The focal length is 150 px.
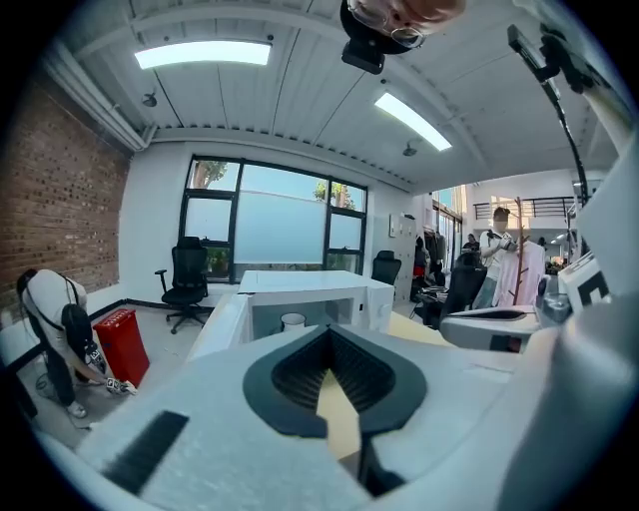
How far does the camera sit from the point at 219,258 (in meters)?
2.14

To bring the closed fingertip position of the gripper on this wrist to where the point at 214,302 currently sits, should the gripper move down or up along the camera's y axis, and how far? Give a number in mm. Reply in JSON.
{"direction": "down", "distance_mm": 654}

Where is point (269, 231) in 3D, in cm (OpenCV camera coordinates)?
(-84.7, -39.1, 236.8)

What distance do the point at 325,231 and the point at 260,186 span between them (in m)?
1.37

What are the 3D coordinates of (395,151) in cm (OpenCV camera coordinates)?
(113.2, -157.4, 187.8)

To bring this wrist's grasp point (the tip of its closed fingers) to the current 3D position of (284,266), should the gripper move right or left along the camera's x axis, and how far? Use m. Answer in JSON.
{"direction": "left", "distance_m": 0.629}

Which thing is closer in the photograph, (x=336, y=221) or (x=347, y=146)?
(x=347, y=146)

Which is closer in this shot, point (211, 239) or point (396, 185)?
point (211, 239)

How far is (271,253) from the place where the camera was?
240.1cm

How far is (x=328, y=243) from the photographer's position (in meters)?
2.72

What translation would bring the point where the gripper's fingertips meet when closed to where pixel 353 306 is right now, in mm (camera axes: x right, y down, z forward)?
(88, 99, 312)

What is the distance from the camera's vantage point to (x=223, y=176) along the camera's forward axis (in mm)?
2043

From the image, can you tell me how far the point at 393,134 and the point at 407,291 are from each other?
2.86m

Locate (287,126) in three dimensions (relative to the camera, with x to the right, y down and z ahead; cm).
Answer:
(-47.2, -179.5, 169.3)

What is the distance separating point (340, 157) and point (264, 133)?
4.264 feet

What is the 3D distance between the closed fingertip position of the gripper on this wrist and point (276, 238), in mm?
2444

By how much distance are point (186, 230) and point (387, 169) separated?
11.817 feet

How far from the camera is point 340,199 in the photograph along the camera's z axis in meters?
2.75

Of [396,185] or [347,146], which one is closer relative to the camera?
[347,146]

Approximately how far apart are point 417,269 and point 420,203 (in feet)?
5.35

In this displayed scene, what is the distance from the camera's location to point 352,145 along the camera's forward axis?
1.96 meters

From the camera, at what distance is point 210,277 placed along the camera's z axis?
2098mm

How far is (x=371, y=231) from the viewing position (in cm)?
273.7

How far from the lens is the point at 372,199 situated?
107.07 inches

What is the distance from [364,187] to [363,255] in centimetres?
139.1
